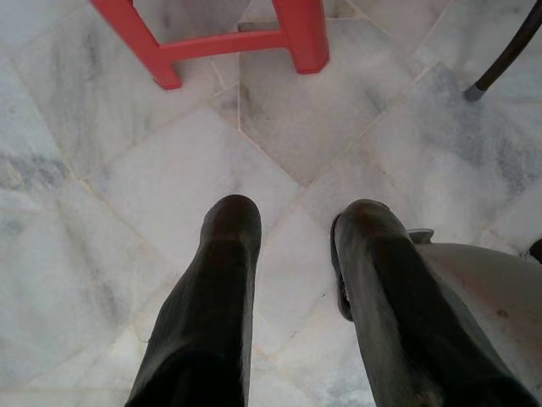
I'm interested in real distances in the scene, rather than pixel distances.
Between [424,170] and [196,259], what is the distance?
62.2 cm

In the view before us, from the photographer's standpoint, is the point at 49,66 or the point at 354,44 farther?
the point at 49,66

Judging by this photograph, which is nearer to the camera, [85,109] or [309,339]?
[309,339]

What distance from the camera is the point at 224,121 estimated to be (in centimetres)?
66.2

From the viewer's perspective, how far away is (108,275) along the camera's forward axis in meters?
0.694

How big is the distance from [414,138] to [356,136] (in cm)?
10.6

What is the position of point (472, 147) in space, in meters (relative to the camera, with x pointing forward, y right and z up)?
(0.611, 0.360, 0.103)

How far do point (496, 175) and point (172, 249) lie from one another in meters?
0.620

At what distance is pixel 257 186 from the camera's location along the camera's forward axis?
2.141ft

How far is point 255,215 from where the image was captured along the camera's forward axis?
99 millimetres

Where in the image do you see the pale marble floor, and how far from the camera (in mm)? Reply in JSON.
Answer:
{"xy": [102, 212], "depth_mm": 695}

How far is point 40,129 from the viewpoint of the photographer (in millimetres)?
716

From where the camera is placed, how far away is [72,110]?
70.6 cm

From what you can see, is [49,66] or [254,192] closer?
[254,192]

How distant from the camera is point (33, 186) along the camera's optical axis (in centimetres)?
71.8

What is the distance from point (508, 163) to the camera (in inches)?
23.77

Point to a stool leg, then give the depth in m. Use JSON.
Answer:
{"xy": [305, 35], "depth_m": 0.512}

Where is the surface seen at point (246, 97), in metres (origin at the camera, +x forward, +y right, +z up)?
(0.657, -0.051, 0.206)

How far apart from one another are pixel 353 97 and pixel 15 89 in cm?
70.9
